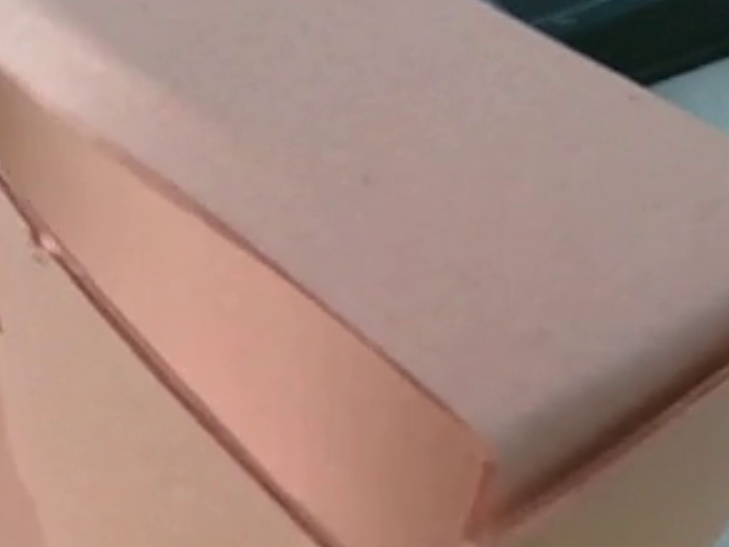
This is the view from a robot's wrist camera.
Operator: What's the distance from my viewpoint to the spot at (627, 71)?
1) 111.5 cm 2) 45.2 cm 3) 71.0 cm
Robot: 2
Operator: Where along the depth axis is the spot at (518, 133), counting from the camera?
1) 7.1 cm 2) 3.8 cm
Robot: 1
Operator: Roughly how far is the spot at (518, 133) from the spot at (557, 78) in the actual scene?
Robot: 0.9 cm
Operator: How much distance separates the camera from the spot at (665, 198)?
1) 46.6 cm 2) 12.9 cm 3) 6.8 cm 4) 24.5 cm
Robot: 3
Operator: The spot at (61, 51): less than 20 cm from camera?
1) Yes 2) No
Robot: 1
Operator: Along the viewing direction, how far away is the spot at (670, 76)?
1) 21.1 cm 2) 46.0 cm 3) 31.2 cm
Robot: 2
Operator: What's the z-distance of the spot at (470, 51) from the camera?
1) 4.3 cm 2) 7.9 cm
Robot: 2
